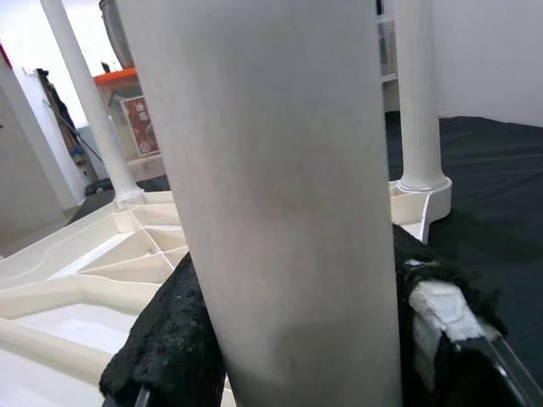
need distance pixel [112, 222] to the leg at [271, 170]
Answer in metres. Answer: 0.486
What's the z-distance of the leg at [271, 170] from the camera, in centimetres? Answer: 5.2
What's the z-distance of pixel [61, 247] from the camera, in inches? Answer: 17.2
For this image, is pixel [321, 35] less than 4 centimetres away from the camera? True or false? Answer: False.
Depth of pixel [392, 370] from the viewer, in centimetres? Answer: 6.1
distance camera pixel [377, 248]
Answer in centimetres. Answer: 5.6
